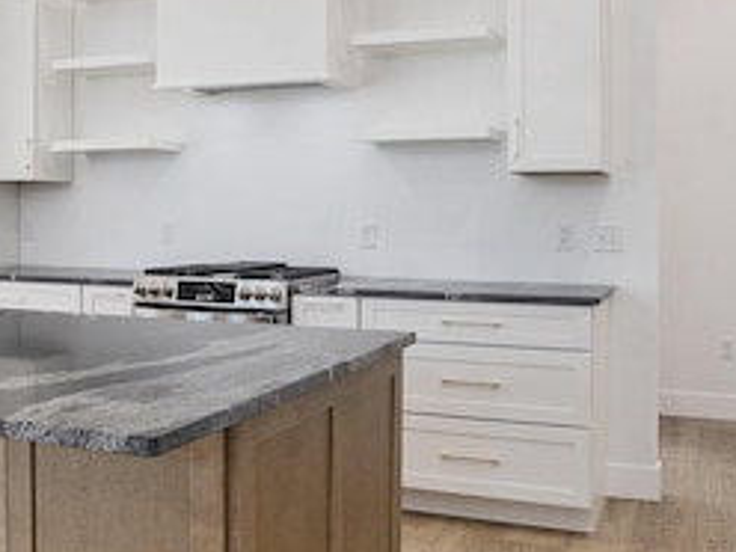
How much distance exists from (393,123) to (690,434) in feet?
7.66

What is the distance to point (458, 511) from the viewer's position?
12.7 ft

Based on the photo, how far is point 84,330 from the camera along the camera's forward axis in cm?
230

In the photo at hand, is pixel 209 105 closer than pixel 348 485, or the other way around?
pixel 348 485

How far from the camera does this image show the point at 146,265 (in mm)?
4850

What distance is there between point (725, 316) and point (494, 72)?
7.47 ft

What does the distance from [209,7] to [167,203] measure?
3.51ft

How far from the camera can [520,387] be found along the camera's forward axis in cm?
369

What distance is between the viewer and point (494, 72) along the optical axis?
4.20 meters

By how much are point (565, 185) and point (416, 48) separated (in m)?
0.85

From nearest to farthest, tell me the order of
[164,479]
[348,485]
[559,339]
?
[164,479] < [348,485] < [559,339]

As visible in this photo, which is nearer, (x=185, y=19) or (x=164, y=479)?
(x=164, y=479)

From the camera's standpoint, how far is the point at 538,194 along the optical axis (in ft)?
13.7

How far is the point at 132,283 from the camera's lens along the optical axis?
14.0ft

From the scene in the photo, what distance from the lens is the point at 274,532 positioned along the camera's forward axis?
173 cm

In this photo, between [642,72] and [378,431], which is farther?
[642,72]

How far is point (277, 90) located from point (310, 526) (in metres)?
2.95

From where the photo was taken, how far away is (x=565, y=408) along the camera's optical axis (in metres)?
3.64

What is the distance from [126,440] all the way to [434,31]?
297 centimetres

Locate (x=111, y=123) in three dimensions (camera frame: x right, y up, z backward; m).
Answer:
(-1.32, 0.79, -4.90)

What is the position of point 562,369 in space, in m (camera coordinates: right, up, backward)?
(0.68, -0.33, -3.64)

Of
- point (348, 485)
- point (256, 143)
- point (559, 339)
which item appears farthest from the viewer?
point (256, 143)

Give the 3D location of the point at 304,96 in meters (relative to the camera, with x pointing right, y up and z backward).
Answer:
(-0.30, 0.83, -4.49)
